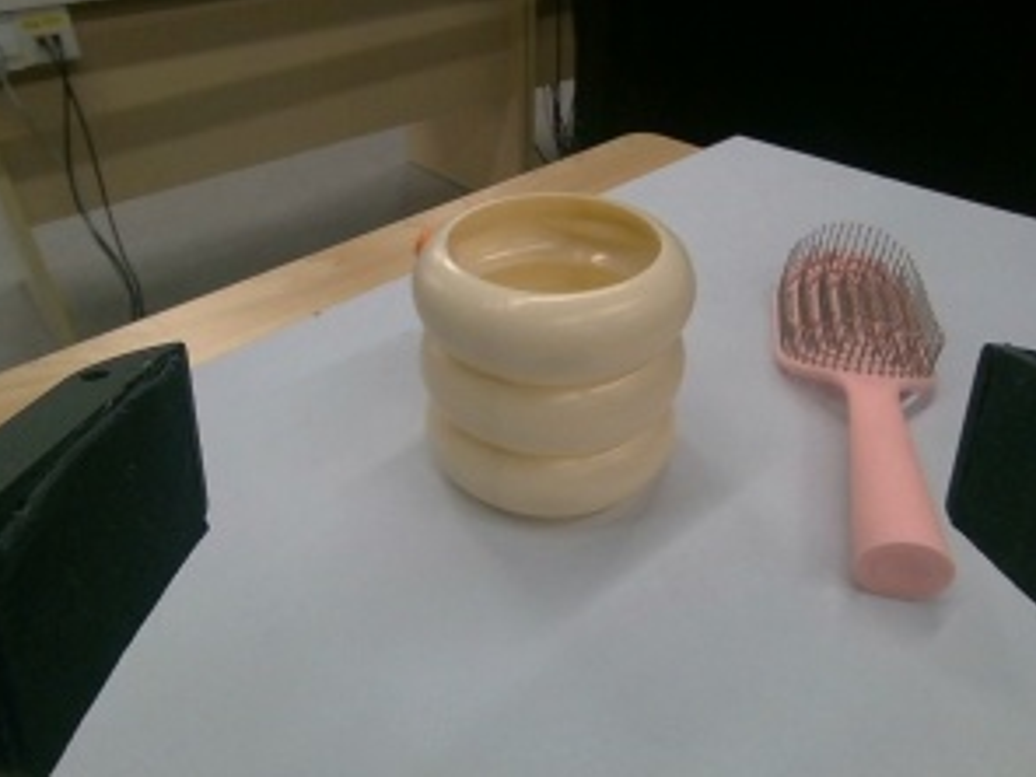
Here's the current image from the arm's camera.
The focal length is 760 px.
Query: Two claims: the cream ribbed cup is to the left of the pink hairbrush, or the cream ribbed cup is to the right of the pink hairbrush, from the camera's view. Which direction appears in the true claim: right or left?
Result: left
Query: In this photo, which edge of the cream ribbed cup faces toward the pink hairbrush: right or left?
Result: right
